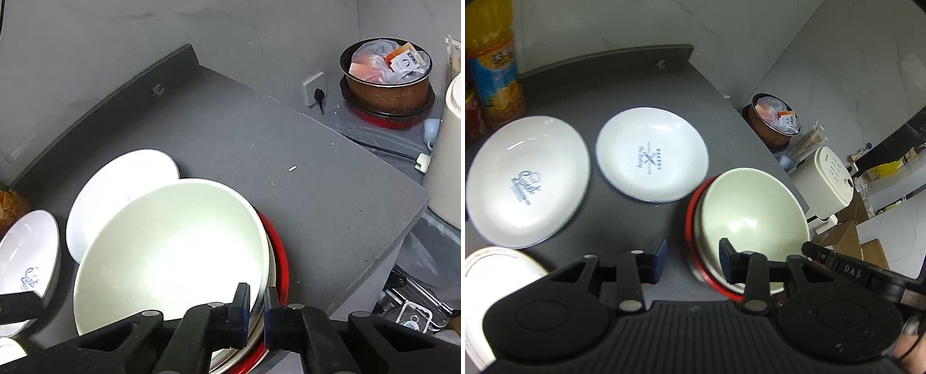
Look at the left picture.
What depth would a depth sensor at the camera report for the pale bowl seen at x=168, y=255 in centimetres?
21.6
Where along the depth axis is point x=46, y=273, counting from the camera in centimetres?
35.5
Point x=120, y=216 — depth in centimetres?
21.1
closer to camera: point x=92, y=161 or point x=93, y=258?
point x=93, y=258
